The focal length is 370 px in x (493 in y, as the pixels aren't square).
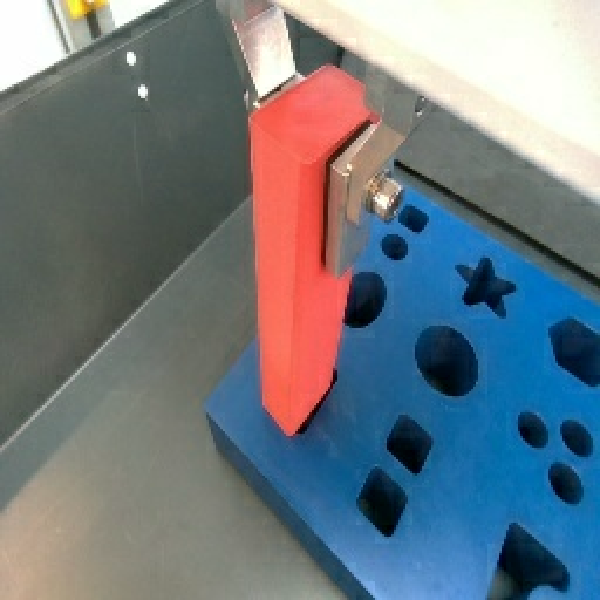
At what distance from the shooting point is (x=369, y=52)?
8.3cm

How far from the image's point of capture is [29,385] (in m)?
0.269

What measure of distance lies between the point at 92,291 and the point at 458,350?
283 mm

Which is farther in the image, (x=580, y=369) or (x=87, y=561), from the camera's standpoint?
(x=580, y=369)

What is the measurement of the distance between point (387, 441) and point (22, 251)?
0.856 ft

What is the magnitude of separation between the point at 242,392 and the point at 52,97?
193 mm

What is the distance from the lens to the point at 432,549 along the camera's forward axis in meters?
0.193

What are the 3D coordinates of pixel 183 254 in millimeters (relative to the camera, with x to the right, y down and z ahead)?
(-105, -33, 350)

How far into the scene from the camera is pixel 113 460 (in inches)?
10.29

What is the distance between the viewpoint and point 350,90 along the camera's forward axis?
0.120 meters

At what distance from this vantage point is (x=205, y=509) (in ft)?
0.811

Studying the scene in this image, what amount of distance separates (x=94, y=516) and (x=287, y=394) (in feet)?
0.536

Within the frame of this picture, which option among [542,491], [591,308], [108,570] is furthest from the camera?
[591,308]

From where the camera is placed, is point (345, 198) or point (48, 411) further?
point (48, 411)

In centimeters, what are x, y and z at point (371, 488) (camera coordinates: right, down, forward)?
(5.0, 9.1, 23.3)

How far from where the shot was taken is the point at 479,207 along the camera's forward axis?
38.7cm

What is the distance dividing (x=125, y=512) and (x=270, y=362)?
0.151 meters

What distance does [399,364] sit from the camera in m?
0.245

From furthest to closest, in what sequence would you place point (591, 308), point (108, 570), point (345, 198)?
point (591, 308) > point (108, 570) > point (345, 198)

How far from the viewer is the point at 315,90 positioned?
12.0cm

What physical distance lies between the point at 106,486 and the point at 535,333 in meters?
0.313

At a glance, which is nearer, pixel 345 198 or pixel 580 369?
pixel 345 198

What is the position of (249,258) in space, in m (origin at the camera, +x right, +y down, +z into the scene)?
(-0.042, -0.030, 0.354)
